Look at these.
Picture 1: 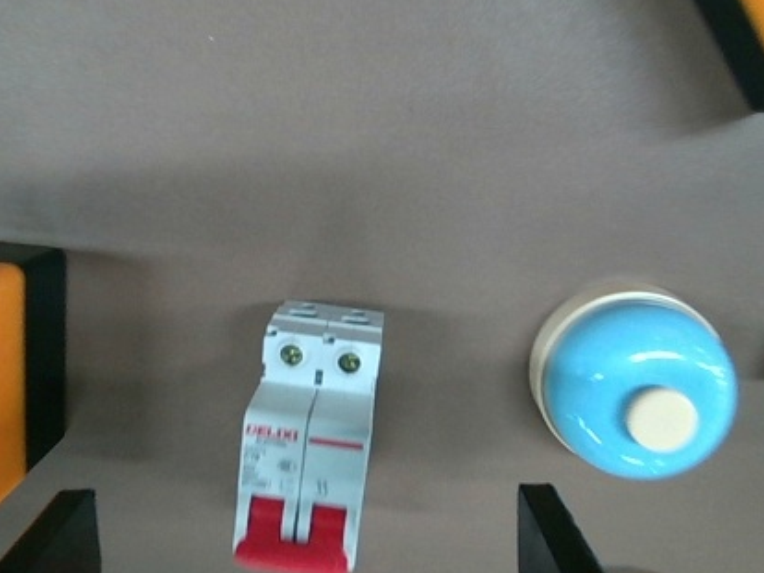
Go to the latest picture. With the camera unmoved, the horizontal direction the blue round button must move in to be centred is left.
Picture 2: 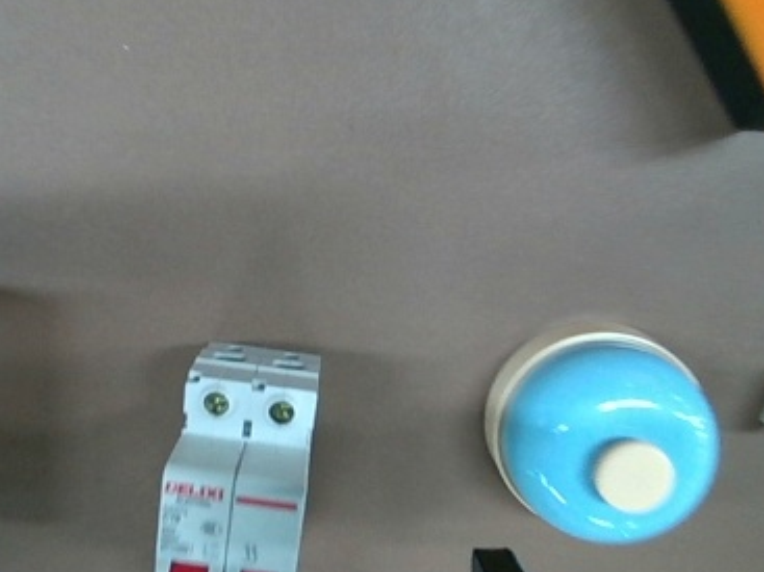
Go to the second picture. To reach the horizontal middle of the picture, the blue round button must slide left.
